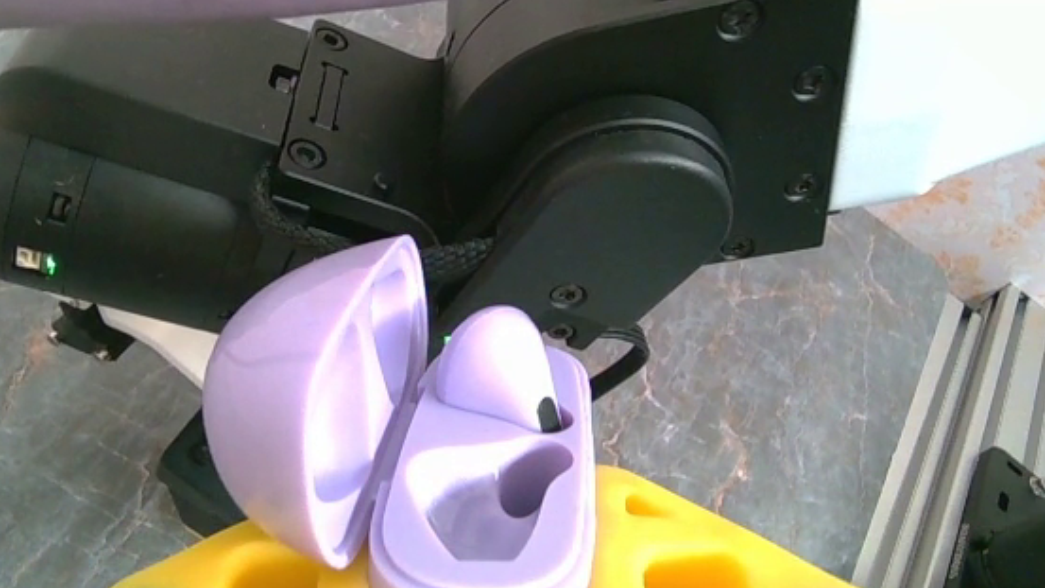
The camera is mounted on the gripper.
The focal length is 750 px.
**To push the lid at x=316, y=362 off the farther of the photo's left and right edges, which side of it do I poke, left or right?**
Left

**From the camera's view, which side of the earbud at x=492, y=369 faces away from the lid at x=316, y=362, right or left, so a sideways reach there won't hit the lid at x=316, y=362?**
Right

